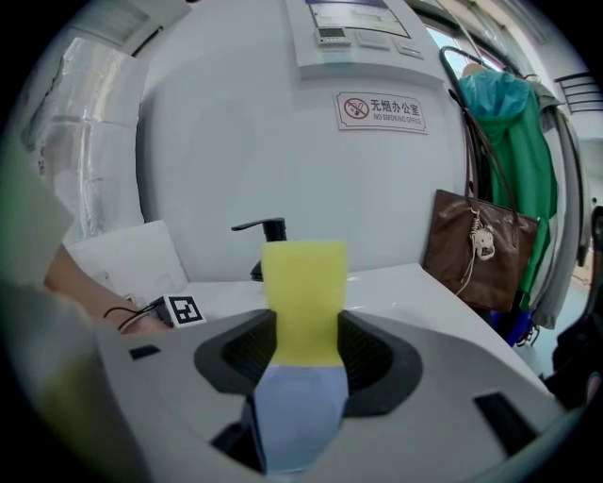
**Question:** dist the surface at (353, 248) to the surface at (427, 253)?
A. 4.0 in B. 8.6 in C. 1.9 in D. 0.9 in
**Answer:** B

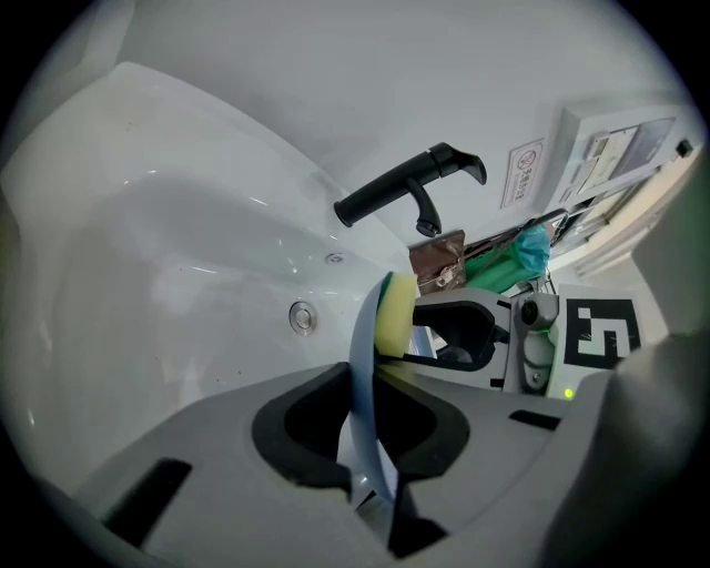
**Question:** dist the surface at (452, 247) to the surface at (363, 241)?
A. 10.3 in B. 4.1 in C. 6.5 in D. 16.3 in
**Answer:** D

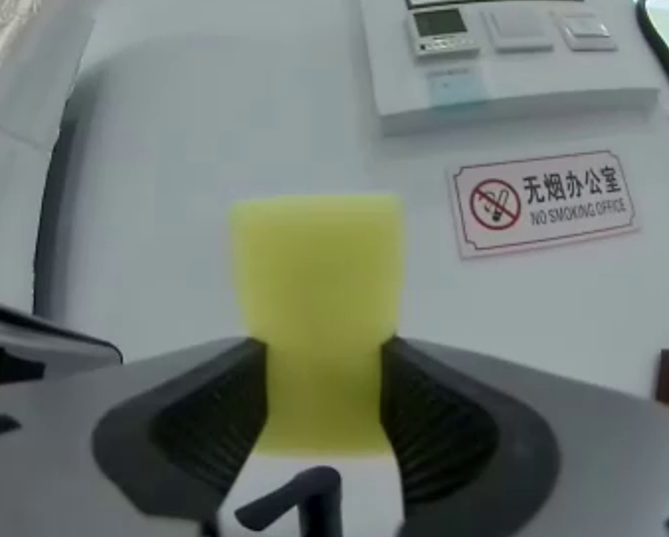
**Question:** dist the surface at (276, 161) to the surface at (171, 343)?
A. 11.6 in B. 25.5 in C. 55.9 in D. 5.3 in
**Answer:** A

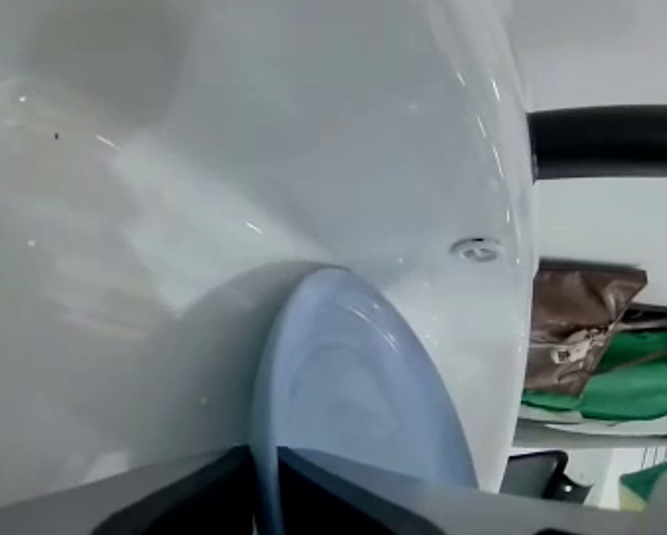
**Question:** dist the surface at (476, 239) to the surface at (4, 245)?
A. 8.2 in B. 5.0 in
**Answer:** A

